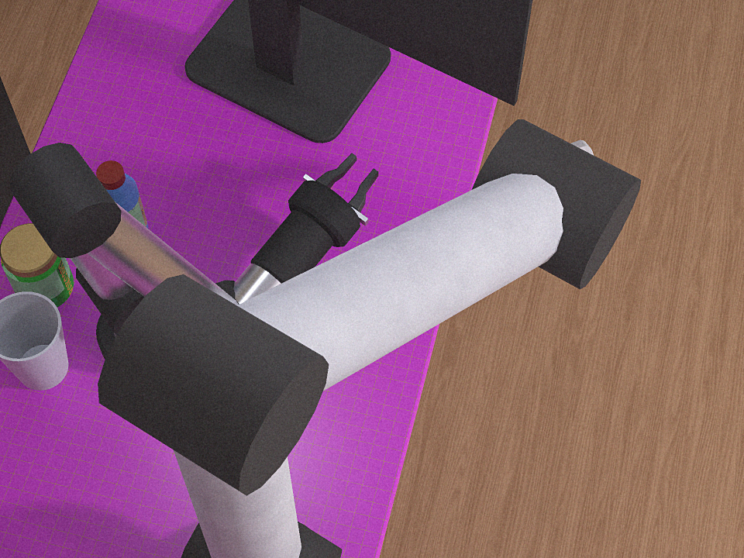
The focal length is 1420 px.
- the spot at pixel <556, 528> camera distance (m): 2.4
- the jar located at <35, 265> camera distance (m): 1.5
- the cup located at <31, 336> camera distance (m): 1.6
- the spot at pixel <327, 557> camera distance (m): 1.3
